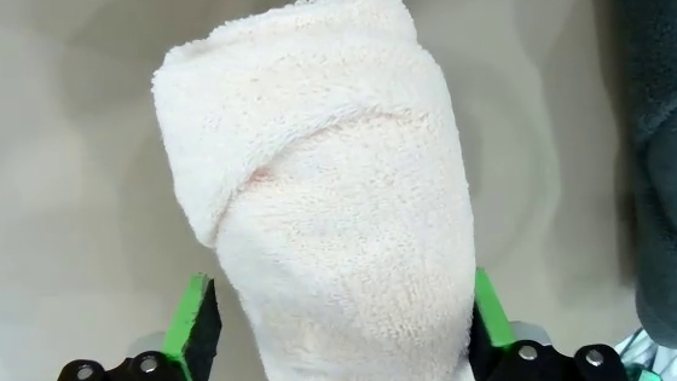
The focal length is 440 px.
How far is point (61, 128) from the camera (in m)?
0.147
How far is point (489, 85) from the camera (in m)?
0.174
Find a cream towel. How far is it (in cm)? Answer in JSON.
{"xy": [307, 116], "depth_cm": 9.5}
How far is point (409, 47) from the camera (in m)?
0.104
